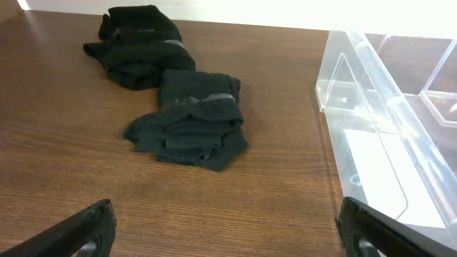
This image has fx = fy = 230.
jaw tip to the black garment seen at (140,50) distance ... 326 mm
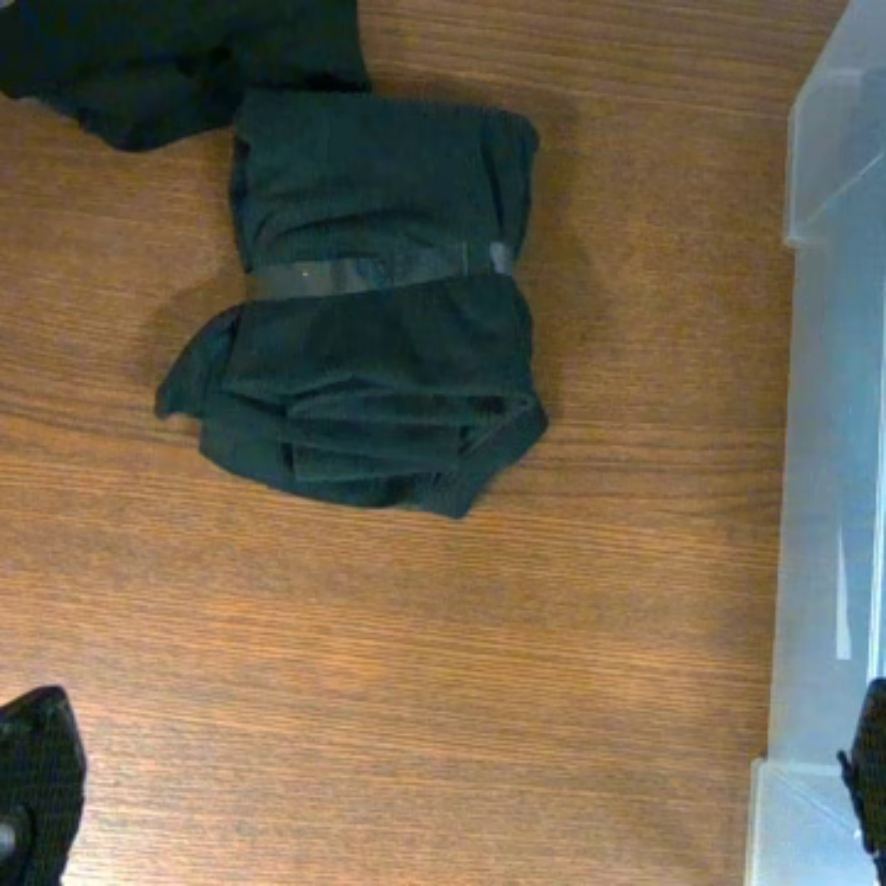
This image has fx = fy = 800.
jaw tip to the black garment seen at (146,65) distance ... 290 mm
